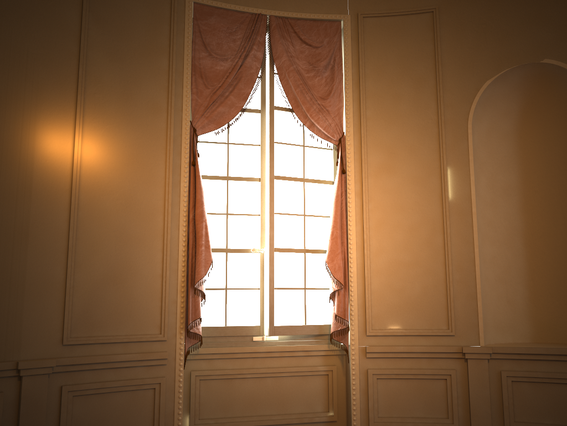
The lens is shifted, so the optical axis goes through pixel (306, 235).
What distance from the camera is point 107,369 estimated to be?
3419 mm

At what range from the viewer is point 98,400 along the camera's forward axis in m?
3.37

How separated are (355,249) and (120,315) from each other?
73.9 inches

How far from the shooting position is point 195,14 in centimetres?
409

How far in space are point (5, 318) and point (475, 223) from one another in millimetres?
3424

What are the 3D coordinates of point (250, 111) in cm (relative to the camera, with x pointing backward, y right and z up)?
(-433, -50, 109)

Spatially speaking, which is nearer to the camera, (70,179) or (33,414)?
(33,414)

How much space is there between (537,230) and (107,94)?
144 inches

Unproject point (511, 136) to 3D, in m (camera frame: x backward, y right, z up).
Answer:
(-4.37, 1.83, 0.88)

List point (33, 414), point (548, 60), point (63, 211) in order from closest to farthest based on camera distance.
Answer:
point (33, 414), point (63, 211), point (548, 60)

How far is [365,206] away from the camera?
13.5 feet

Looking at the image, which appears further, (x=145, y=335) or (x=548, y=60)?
(x=548, y=60)

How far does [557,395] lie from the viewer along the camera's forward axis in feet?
11.9

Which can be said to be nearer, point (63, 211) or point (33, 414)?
point (33, 414)

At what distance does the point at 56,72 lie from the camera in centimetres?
345

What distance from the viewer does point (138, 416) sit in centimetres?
349

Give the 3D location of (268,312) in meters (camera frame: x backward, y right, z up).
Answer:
(-4.02, -0.31, -0.63)

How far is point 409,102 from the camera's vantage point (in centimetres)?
422

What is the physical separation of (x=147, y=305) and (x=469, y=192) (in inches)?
106

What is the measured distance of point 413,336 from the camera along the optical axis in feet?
13.0

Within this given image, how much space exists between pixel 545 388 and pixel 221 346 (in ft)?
8.19

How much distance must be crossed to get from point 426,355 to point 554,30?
278 centimetres

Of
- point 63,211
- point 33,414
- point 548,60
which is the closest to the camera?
point 33,414
